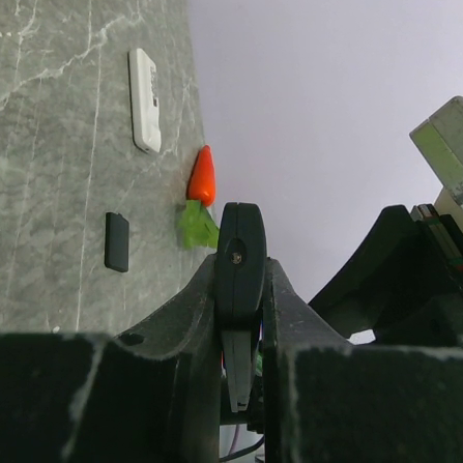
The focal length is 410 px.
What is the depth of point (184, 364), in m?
0.064
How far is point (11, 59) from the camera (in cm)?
30.6
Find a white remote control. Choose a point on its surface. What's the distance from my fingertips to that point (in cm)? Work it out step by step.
Where the fingertips would meet: at (247, 265), depth ≈ 14.9 cm
White remote control: at (144, 87), depth ≈ 51.0 cm
Ahead = object depth - fingertip depth = 51.0 - 14.9 = 36.1 cm
Right of the fingertips ≈ -14.5 cm
Down from the fingertips ≈ -18.1 cm
Total distance = √(ahead² + right² + down²) = √(36.1² + (-14.5)² + (-18.1)²) = 42.9 cm
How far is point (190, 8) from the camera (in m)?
0.859
